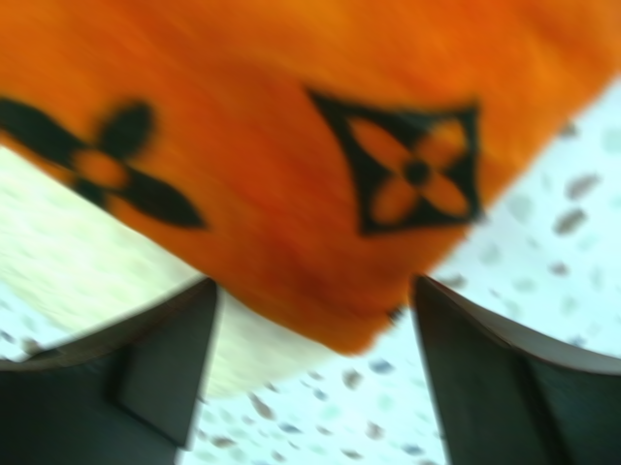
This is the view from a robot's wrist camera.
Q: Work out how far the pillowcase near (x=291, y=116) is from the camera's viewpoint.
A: 130 mm
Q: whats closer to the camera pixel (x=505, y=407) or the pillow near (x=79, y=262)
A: Pixel (x=505, y=407)
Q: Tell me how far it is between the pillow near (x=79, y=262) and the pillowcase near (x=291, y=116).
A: 112 mm
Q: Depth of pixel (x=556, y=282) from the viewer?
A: 246 mm
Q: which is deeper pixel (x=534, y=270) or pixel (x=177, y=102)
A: Pixel (x=534, y=270)
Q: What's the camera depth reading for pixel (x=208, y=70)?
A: 122 mm
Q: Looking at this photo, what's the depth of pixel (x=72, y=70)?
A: 119 mm
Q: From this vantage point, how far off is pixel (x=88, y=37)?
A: 116 mm
